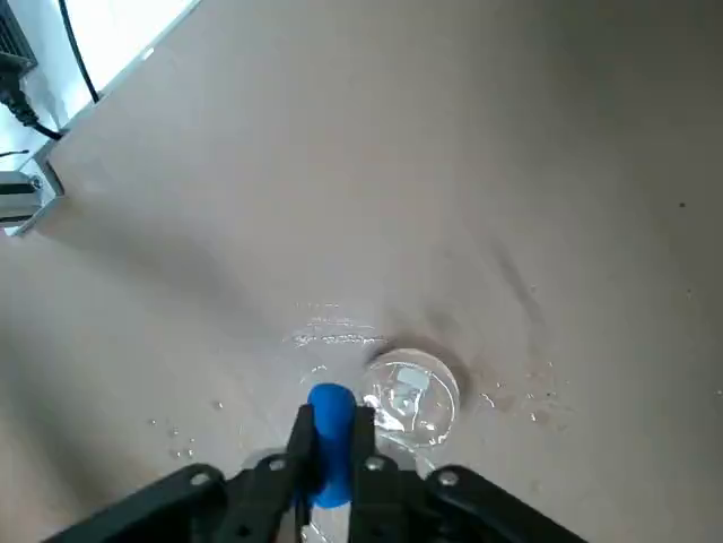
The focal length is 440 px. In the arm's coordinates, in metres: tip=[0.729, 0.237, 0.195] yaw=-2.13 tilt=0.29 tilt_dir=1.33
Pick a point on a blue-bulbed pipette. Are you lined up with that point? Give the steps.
Blue-bulbed pipette: at (330, 436)
Spot straight below the gripper: (420, 295)
Offset right in the image ≈ 0.004 m
Offset up in the image ≈ 0.008 m (measured in the arm's xy plane; from this camera angle, the point appears below the landing spot)
Image right, in the arm's axes = (cos(yaw), sin(yaw)) = (cos(-2.13), sin(-2.13)) = (-0.531, -0.848)
Image up, in the arm's axes = (-sin(yaw), cos(yaw)) = (0.848, -0.531)
Move = offset right × image right + offset up × image up = 0.004 × (-0.531, -0.848) + 0.008 × (0.848, -0.531) = (0.005, -0.008) m
Target = tip + move = (0.729, 0.237) + (0.005, -0.008) = (0.734, 0.229) m
Length of the move = √(0.005² + (-0.008)²) = 0.009 m
Lined up (within 0.02 m)? 0.009 < 0.02, so yes
